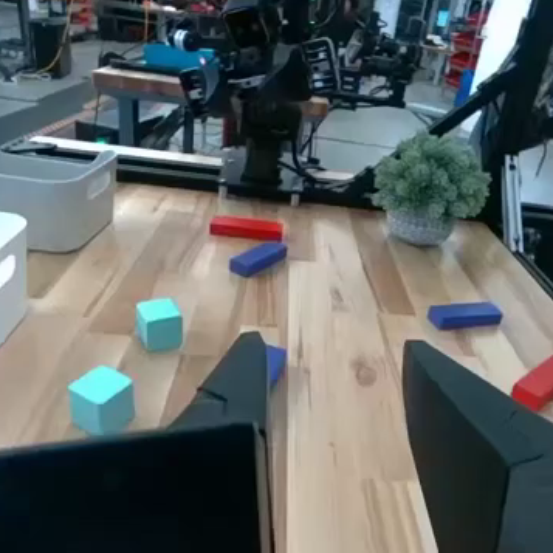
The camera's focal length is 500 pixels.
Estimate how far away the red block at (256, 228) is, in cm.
63.6
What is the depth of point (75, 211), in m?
0.52
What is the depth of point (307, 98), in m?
0.61
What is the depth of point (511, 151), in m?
0.76
